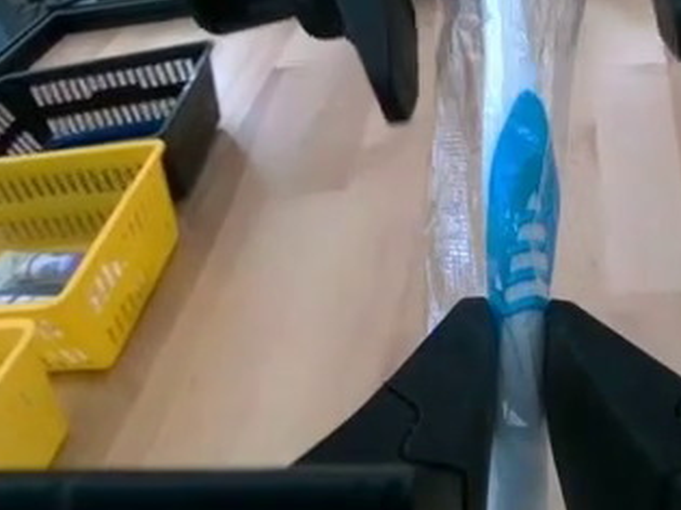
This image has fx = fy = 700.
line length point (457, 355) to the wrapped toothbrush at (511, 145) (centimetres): 3.3
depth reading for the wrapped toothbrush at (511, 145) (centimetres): 9.8
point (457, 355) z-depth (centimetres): 8.4
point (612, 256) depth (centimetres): 30.2
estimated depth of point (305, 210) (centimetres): 39.1
